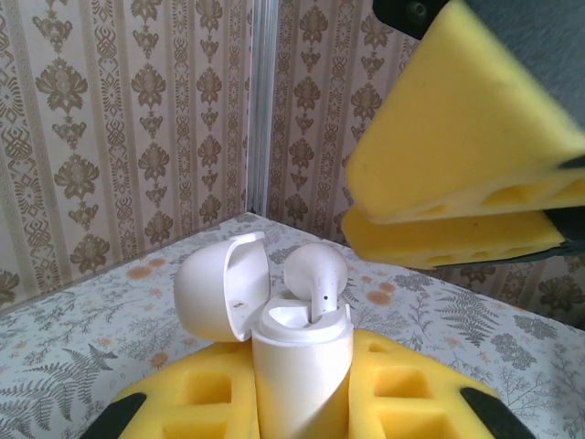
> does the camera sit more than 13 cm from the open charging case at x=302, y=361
Nope
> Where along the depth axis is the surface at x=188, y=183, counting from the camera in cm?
75.4 cm
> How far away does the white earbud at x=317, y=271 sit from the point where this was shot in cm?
8.0 cm
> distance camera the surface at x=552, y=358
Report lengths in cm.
50.2 cm
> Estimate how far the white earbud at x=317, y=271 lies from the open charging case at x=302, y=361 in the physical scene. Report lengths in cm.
2.2 cm
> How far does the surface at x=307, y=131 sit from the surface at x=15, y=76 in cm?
52.7 cm
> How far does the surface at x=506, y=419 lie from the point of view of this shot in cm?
5.4 cm
